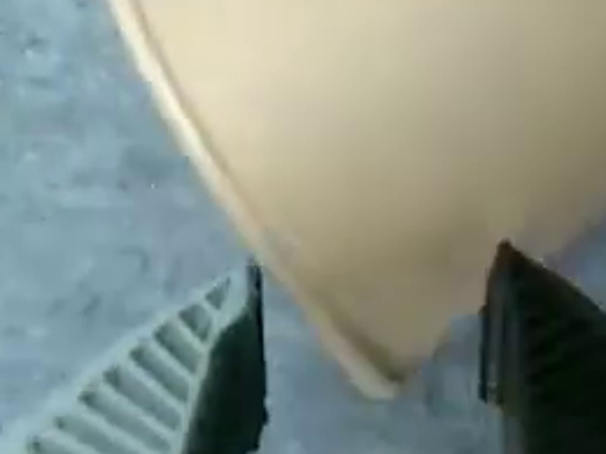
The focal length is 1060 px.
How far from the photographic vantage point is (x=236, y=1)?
5.02 inches

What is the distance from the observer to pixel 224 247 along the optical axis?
8.76 inches

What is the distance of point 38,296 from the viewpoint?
0.234 meters

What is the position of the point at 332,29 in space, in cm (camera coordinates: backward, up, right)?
(-12.5, 2.4, 0.3)

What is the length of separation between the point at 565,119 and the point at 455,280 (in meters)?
0.026

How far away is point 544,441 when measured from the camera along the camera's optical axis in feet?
0.304

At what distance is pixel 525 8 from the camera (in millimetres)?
125

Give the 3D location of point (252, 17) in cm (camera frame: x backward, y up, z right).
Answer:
(-12.6, 2.5, -0.6)

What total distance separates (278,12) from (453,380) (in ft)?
0.423

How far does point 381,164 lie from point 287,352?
0.360 ft

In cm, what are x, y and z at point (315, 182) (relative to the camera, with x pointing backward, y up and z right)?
(-12.8, 0.5, 0.2)

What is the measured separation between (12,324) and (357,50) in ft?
0.462

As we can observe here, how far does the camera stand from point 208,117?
0.125 m

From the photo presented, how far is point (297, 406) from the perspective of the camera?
9.54 inches

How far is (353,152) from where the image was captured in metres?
0.127

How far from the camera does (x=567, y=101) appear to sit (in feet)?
0.427
